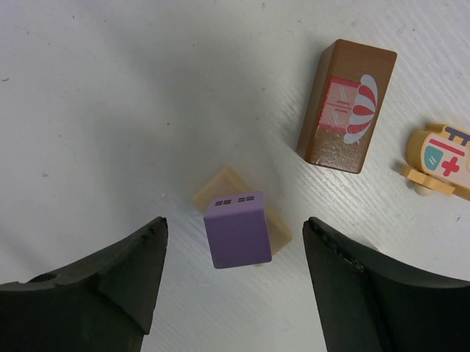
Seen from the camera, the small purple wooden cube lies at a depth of 6 inches.
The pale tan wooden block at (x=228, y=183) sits 1 inch from the gripper's fingertips.
